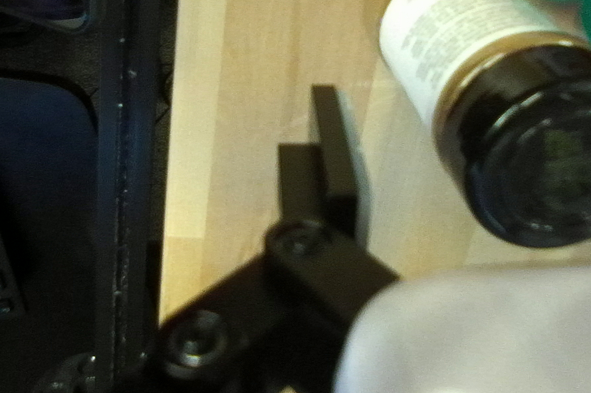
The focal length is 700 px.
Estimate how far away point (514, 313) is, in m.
0.085
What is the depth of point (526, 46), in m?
0.157
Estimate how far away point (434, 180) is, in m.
0.280
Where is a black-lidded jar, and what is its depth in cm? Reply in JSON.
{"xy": [546, 125], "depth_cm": 14.4}
